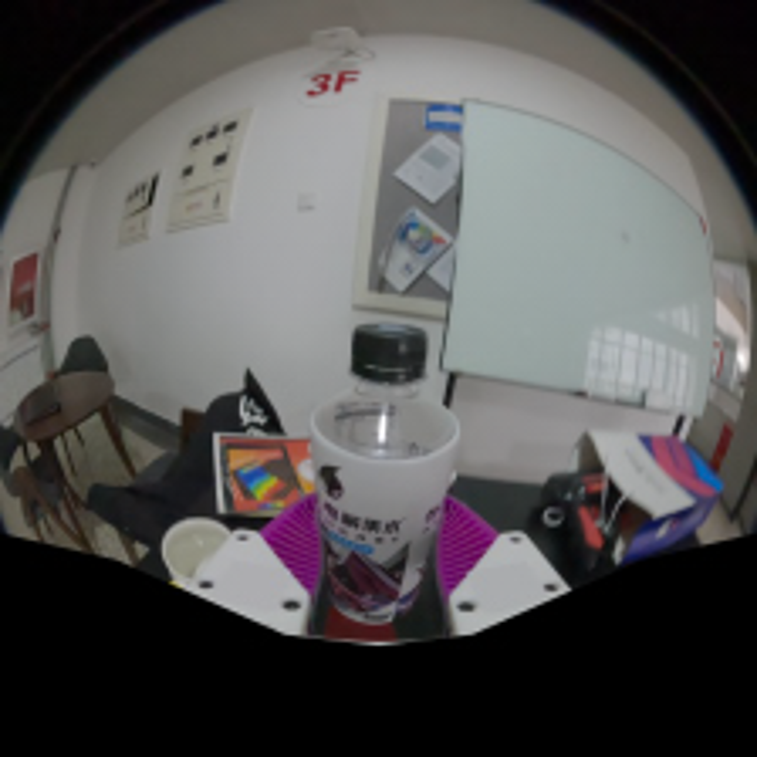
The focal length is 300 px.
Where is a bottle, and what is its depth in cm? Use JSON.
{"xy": [383, 454], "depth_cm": 9.0}
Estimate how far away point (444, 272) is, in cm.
107.6
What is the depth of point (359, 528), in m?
0.10
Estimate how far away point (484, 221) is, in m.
0.66
